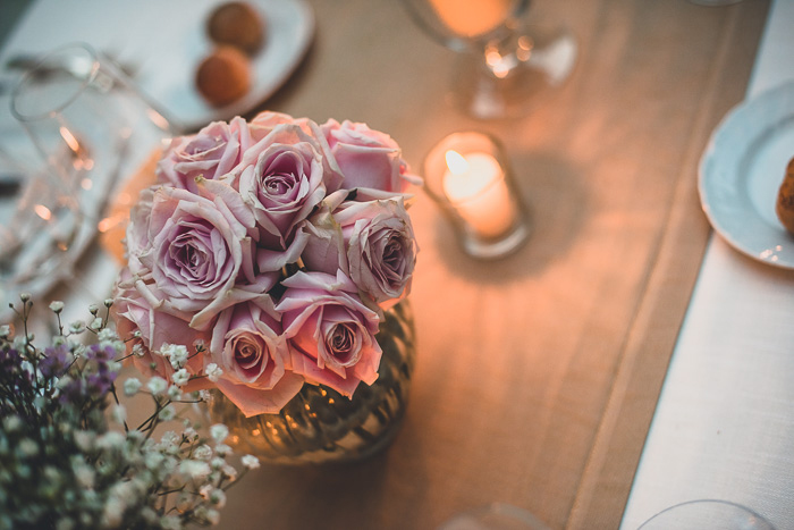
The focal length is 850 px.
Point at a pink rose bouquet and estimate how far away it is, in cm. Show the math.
Location: (268, 258)
Edges: (143, 369), (395, 144)
Span in the image = sqrt((395 - 143)**2 + (369 - 144)**2) = 338 px
Physical span ~ 16.7 cm
Depth = focal length * physical span / span in the image = 850 * 16.7 / 338 = 42.0 cm
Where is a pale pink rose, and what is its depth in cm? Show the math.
Location: (201, 251)
Edges: (199, 182), (210, 324)
Span in the image = sqrt((210 - 199)**2 + (324 - 182)**2) = 142 px
Physical span ~ 6.9 cm
Depth = focal length * physical span / span in the image = 850 * 6.9 / 142 = 41.3 cm
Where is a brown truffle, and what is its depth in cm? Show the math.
Location: (224, 76)
Edges: (209, 102), (238, 50)
Span in the image = sqrt((238 - 209)**2 + (102 - 50)**2) = 60 px
Physical span ~ 4.9 cm
Depth = focal length * physical span / span in the image = 850 * 4.9 / 60 = 69.4 cm
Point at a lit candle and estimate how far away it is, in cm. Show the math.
Location: (479, 192)
Edges: (452, 150), (503, 233)
Span in the image = sqrt((503 - 452)**2 + (233 - 150)**2) = 97 px
Physical span ~ 6.5 cm
Depth = focal length * physical span / span in the image = 850 * 6.5 / 97 = 57.0 cm
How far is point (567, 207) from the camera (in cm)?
58.9
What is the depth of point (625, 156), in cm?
59.3
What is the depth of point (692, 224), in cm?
54.8
